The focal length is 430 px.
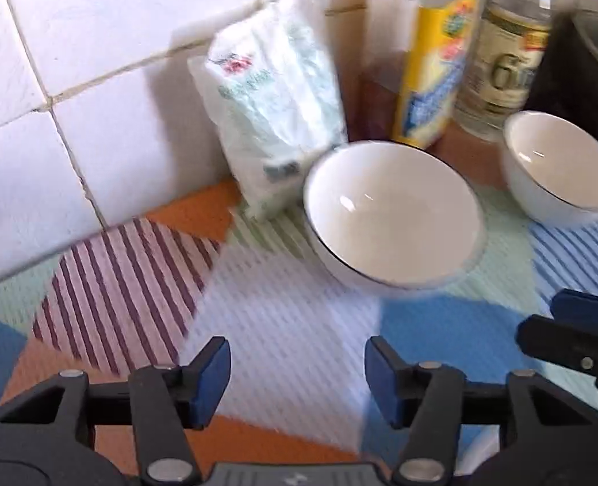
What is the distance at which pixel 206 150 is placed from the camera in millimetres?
329

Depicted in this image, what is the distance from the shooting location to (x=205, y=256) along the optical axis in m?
0.32

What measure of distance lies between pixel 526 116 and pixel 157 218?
334mm

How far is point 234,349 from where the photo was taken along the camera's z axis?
273 millimetres

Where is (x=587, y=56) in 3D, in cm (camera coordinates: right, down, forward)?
(31.6, -20.4, 35.9)

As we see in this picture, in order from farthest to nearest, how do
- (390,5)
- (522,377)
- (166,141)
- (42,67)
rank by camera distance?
1. (166,141)
2. (390,5)
3. (42,67)
4. (522,377)

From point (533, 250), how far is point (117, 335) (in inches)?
13.10

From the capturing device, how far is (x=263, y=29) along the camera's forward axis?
0.828 ft

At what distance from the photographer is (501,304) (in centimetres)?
29.4

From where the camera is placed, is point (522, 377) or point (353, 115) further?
point (353, 115)

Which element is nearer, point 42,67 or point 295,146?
point 42,67

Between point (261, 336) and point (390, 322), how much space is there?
0.09 meters

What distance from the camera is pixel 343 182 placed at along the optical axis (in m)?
0.30

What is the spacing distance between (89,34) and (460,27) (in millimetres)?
244

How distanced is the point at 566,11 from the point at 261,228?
0.49 metres

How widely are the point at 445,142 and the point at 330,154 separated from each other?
0.17m

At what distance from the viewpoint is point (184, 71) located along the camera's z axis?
267mm

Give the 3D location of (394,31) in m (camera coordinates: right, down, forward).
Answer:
(0.066, -0.147, 0.268)

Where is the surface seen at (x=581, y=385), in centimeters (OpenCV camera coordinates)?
(20.7, 10.4, 25.2)

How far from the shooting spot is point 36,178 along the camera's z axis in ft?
0.85

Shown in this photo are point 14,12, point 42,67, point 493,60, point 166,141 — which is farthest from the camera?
point 493,60

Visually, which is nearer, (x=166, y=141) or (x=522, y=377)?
(x=522, y=377)

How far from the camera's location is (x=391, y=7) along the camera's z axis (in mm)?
258
